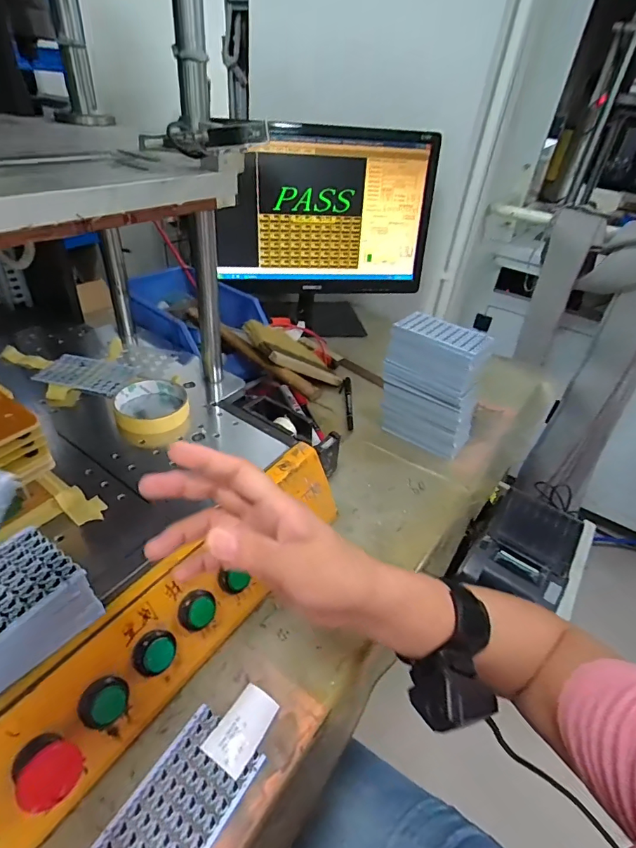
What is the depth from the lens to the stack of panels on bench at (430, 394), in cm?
60.8
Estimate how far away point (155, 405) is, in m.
0.50
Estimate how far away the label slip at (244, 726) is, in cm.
34.5
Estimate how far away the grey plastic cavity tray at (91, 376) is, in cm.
56.0
